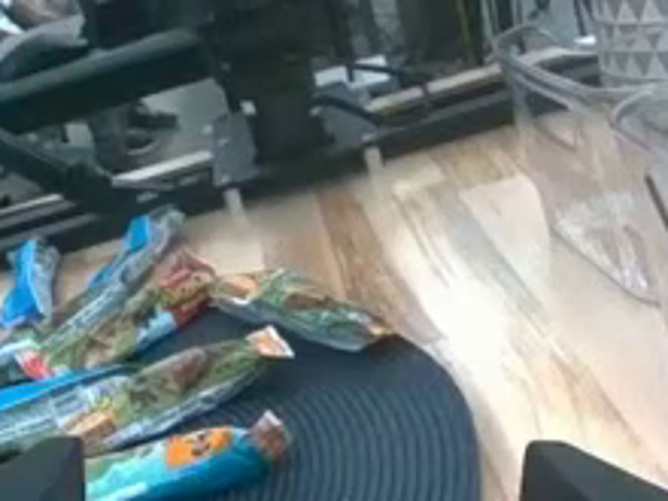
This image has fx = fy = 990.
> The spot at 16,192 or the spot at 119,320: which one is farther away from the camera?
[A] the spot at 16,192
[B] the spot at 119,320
A
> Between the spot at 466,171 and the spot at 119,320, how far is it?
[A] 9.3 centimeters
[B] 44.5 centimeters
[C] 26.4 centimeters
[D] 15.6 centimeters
C
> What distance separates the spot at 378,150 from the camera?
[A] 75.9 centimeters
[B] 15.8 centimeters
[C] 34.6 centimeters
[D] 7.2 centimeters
A
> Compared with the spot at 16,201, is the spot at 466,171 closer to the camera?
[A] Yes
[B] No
A
